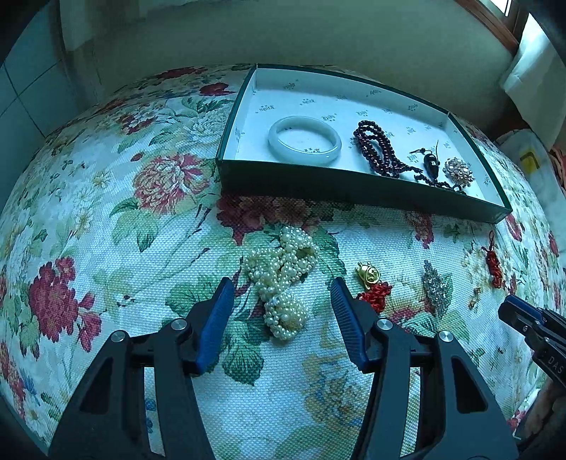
The distance from the camera to the box at (353, 187) is 14.7 cm.
Between pixel (389, 119) and the floral cloth at (106, 212), the nearer to the camera turns out to be the floral cloth at (106, 212).
Of the two, pixel (390, 76) and the silver brooch at (433, 283), the one nearest the camera is the silver brooch at (433, 283).
The gold charm at (368, 272) lies at a distance from pixel (372, 282) of about 0.7 cm.
Measured from the camera, the gold charm at (368, 272) is 13.1 cm away.
Of pixel (106, 293) and pixel (438, 128), the more distant from the viewpoint is pixel (438, 128).
Measured in 3D, the distance from the box at (353, 187) to the floral cloth at (106, 212) is 20.2 cm.
Pixel (390, 76) and the silver brooch at (433, 283) sit about 55.5 cm from each other.
